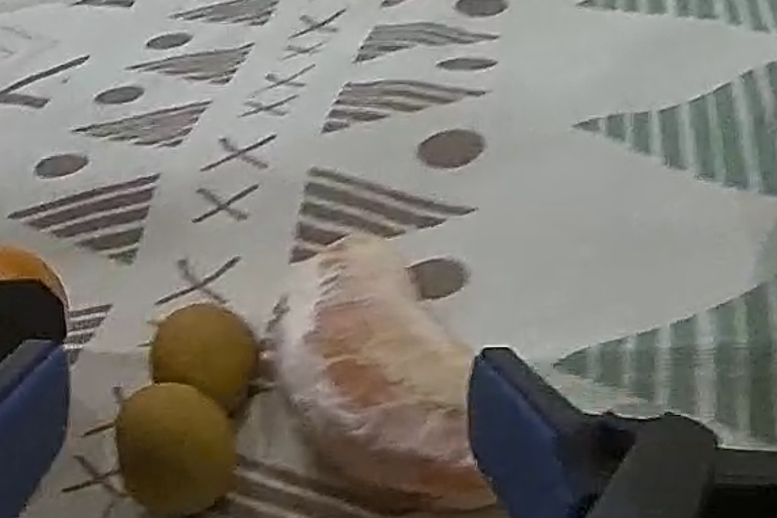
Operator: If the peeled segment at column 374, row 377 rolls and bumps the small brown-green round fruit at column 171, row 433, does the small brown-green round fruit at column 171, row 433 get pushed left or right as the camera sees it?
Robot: left
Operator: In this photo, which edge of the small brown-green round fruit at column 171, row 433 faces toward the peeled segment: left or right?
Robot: right
